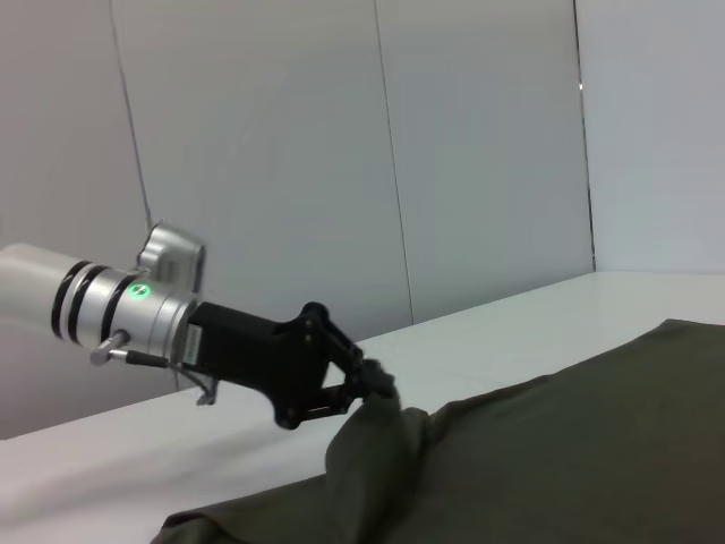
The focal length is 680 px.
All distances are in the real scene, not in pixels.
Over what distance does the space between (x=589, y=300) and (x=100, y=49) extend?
0.793m

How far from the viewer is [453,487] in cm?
47.1

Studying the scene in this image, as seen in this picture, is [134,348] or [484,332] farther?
[484,332]

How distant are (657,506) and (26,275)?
45.7 cm

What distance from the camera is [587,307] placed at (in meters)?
1.033

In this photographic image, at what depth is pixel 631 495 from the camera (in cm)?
43.2

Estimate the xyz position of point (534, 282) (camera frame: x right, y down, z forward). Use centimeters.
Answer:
(30.6, 1.7, 127.4)

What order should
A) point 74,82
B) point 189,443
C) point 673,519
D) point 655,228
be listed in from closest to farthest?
point 673,519
point 189,443
point 74,82
point 655,228

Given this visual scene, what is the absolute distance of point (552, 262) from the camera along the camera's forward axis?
1.289 meters

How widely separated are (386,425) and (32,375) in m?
0.580

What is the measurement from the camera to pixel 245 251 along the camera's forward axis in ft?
3.323

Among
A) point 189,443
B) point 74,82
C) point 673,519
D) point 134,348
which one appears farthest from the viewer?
point 74,82

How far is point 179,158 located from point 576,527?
29.37 inches

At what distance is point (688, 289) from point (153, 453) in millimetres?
802

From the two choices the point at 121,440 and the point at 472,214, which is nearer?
the point at 121,440

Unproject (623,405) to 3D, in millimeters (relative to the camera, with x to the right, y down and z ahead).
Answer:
(218, 113, 593)

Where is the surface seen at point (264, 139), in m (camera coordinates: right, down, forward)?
(-0.156, -0.199, 1.020)

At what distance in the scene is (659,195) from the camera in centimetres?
118.5

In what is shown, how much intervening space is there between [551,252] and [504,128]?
24.8 centimetres

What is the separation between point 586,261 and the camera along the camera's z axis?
1.323 meters

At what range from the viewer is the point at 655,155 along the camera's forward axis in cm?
117.9

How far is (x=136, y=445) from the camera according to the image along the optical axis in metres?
0.684

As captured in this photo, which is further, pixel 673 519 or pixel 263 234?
pixel 263 234
